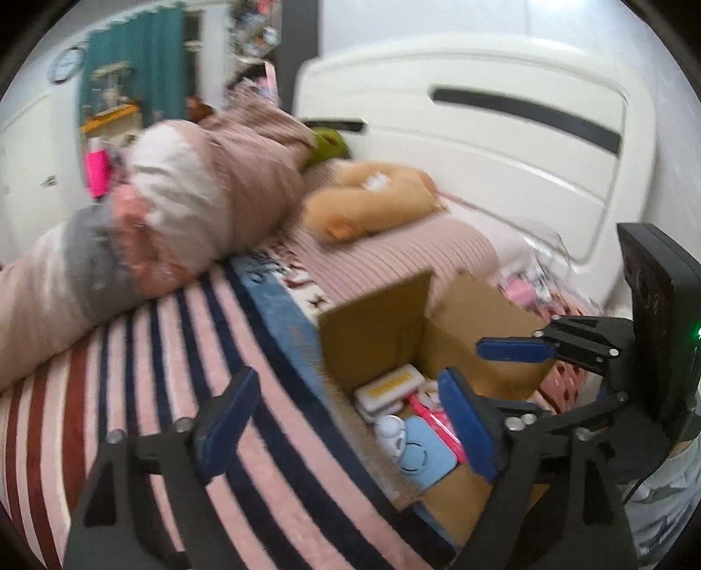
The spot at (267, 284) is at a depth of 53.9 cm.
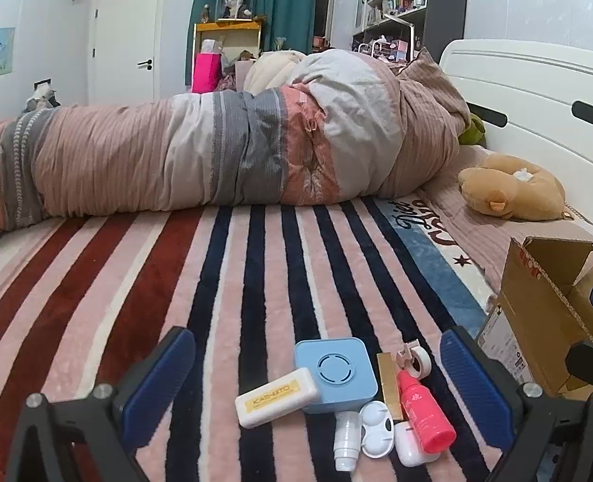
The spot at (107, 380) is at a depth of 25.2 cm.
